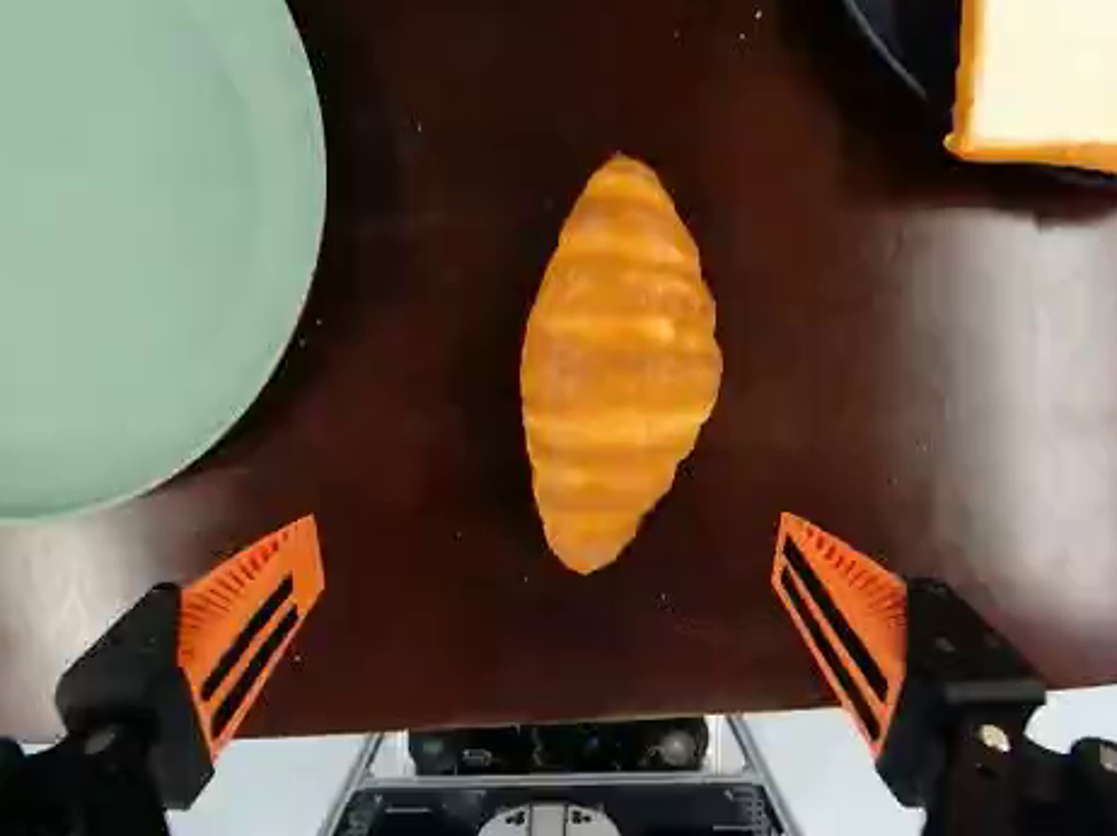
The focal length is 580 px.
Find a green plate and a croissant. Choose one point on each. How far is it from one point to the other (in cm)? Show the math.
Green plate: pixel (39, 160), depth ≈ 21.7 cm
Croissant: pixel (620, 358), depth ≈ 17.9 cm
Offset in the image plane ≈ 23.0 cm
Depth offset = 21.7 − 17.9 = 3.8 cm
Distance = √(offset in the image plane² + depth offset²) = √(23.0² + 3.8²) = 23.3 cm
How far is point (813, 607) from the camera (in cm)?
15.4
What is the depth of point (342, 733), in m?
0.24
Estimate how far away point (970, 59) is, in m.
0.18
